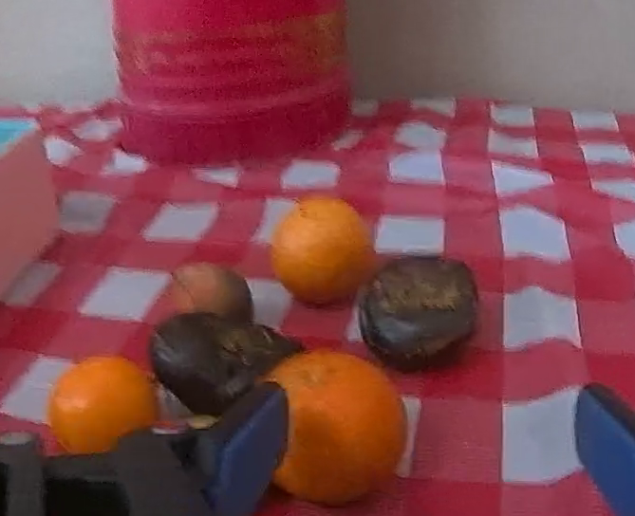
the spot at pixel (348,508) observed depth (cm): 18.4
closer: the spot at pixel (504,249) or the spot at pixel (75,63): spot at pixel (504,249)
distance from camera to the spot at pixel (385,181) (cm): 36.0
